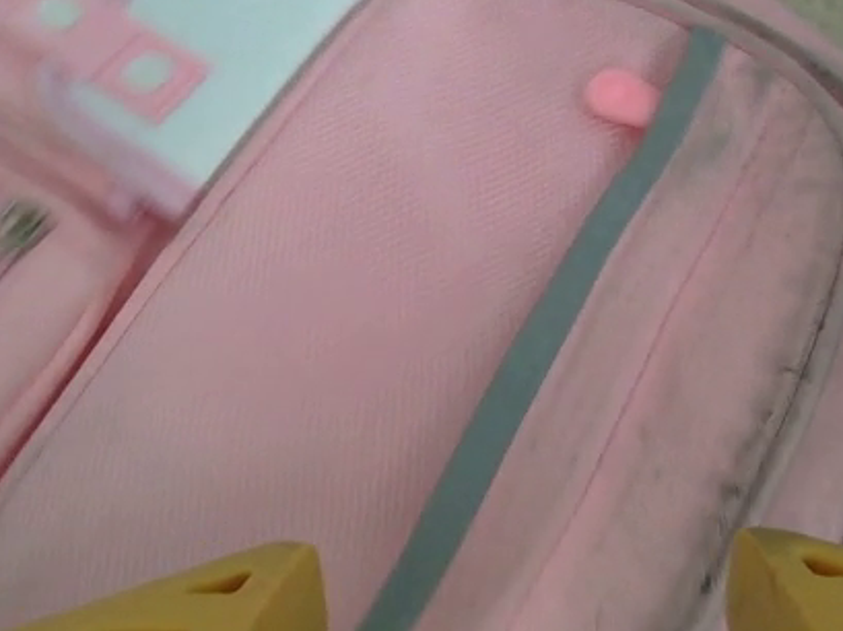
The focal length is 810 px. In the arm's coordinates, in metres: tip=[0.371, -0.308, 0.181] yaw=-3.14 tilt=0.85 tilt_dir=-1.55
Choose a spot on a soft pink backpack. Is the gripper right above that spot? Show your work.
Soft pink backpack: at (314, 322)
Where the gripper would land: (536, 596)
Gap right in the picture ≈ -0.052 m
Gap up in the picture ≈ 0.060 m
Picture right, in the arm's axes = (cos(yaw), sin(yaw)) = (cos(-3.14), sin(-3.14)) = (-1.000, -0.002)
Picture up, in the arm's axes = (-sin(yaw), cos(yaw)) = (0.002, -1.000)
Move = gap right * picture right + gap up * picture up = -0.052 * (-1.000, -0.002) + 0.060 * (0.002, -1.000) = (0.052, -0.060) m
Goal = tip + move = (0.371, -0.308) + (0.052, -0.060) = (0.423, -0.368) m
Length of the move = sqrt(0.052^2 + (-0.060)^2) = 0.079 m
Lined up (within 0.02 m)? 0.079 >= 0.02, so no
